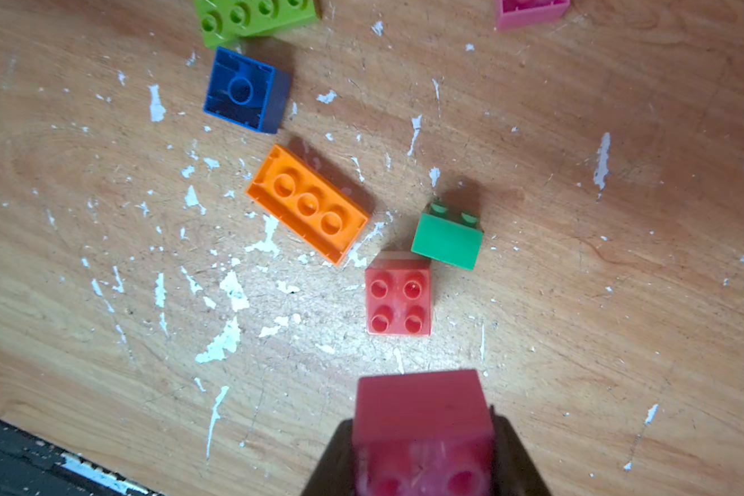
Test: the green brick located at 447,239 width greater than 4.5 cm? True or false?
False.
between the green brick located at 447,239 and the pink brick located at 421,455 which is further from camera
green brick
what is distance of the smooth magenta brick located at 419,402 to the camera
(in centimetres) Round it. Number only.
9
